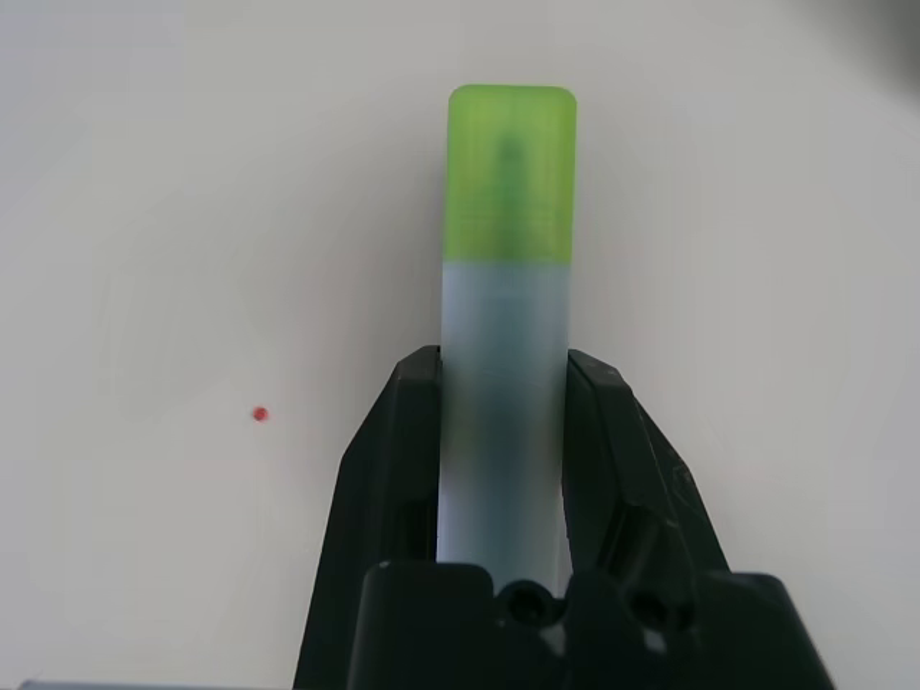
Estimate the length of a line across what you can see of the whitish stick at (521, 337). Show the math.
Physical span ≈ 2.4 cm
Endpoints: (442, 334), (567, 339)
Span in the image = √((567 − 442)² + (339 − 334)²) = 125 px
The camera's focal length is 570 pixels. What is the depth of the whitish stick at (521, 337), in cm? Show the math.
Distance from the camera = focal length × physical span ÷ span in the image = 570 × 2.4 ÷ 125 = 10.9 cm
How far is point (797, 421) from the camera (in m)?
0.142
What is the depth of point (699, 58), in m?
0.151
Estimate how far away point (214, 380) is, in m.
0.163
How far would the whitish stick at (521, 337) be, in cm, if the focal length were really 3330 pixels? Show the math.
Distance from the camera = focal length × physical span ÷ span in the image = 3330 × 2.4 ÷ 125 = 63.9 cm
